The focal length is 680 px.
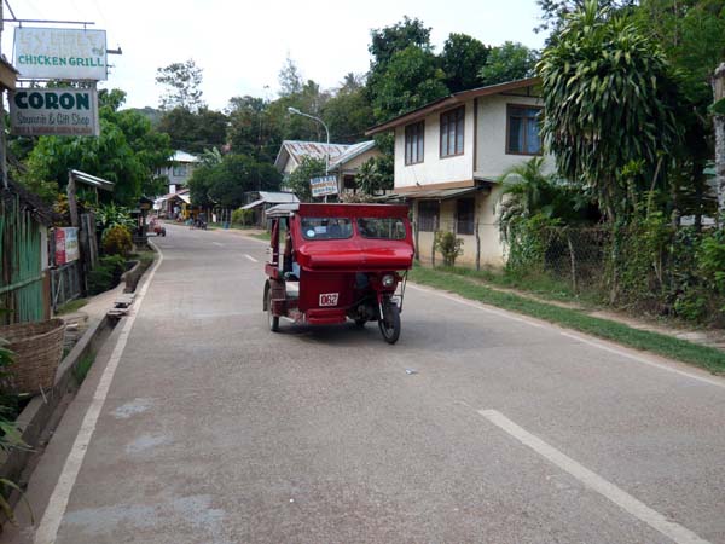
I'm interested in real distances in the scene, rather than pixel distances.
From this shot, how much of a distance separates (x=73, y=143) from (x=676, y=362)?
23418 mm

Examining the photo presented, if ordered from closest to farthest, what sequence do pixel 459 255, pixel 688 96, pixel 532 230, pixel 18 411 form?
pixel 18 411 → pixel 688 96 → pixel 532 230 → pixel 459 255

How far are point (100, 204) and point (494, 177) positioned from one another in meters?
14.8

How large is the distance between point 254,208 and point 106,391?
53681 mm

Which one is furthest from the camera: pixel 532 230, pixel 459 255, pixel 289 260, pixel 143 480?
pixel 459 255

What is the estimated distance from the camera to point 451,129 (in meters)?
23.4

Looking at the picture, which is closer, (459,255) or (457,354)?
(457,354)

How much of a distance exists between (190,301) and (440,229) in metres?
12.6

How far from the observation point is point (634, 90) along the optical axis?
13656 millimetres

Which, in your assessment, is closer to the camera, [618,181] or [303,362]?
[303,362]

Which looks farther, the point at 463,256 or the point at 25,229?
the point at 463,256

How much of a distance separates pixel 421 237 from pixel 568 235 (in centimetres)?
1206

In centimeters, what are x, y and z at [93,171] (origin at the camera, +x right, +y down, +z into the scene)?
(-1055, -396, 2656)

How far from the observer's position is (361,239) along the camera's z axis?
9633 mm

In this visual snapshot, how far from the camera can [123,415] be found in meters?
6.33

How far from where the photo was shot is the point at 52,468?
5.05m

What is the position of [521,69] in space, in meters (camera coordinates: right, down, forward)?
(7.57, -9.64, 32.25)

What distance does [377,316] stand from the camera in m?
9.75

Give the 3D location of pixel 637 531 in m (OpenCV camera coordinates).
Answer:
(1.57, 1.48, 3.88)

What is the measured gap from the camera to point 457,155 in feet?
74.6

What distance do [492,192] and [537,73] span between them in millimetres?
5545

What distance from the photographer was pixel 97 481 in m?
4.75

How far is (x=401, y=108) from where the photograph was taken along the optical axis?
105 feet
